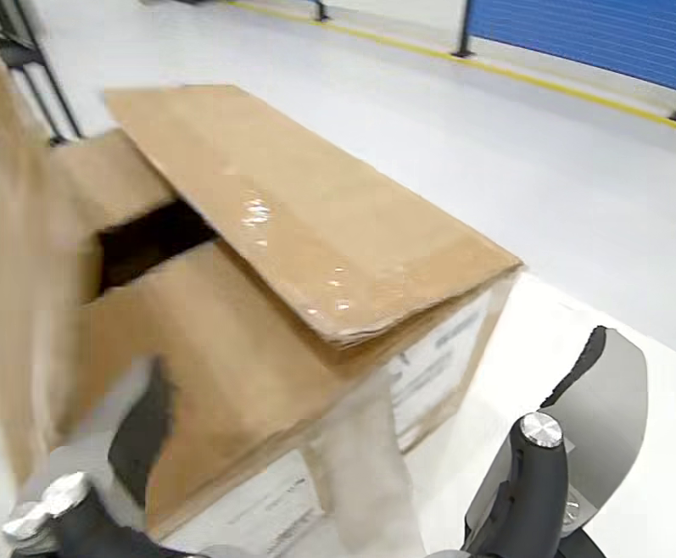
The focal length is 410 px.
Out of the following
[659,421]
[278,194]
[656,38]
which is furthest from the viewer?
[656,38]

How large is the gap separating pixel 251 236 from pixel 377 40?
3442 millimetres

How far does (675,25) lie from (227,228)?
9.181ft

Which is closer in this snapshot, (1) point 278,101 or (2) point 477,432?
(2) point 477,432

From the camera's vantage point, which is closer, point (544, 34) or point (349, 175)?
point (349, 175)

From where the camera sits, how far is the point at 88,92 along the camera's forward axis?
8.624 ft

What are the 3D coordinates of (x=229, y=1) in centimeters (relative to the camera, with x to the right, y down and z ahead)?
(-108.5, -266.9, 411.8)

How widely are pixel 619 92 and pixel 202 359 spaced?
2945mm

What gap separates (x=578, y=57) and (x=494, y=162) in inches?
46.14

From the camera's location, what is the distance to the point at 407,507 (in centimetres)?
27.4

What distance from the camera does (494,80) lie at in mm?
2552

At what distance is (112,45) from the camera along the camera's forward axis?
10.657 feet

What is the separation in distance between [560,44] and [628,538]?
291.7 cm

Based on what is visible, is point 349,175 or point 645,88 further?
point 645,88

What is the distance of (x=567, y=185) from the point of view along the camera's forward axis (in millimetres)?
1745

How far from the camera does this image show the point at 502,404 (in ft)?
1.07

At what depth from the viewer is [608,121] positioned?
6.992 feet

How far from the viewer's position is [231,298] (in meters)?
0.21

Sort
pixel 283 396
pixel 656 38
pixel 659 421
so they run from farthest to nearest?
1. pixel 656 38
2. pixel 659 421
3. pixel 283 396

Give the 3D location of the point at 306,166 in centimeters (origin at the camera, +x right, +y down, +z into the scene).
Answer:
(-2.4, -7.0, 26.9)

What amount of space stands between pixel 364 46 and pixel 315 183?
10.692 feet

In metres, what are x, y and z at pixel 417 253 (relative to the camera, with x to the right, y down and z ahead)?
(0.037, -0.012, 0.207)

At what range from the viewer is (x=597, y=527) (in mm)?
256
